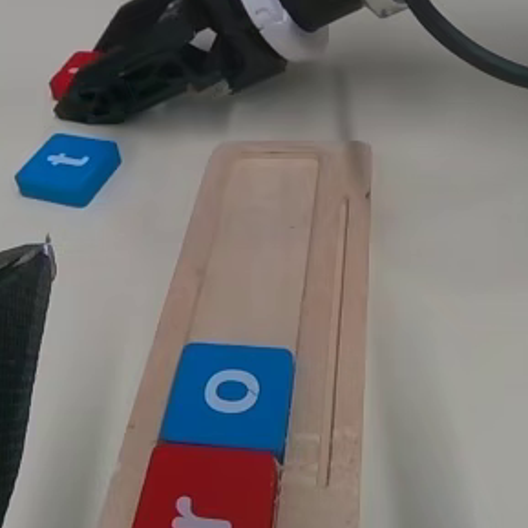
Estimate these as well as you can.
<question>Hey, can you tell me if the blue tile is narrower than 68 millimetres?
a) Yes b) No</question>
<answer>a)</answer>
<question>Relative to the blue tile at (231, 391), where is the wooden tray at (271, 267) along the camera's left/right, up/down and forward/back axes?
a) right: 13 millimetres, up: 31 millimetres, forward: 47 millimetres b) right: 13 millimetres, down: 31 millimetres, forward: 47 millimetres</question>
<answer>a)</answer>
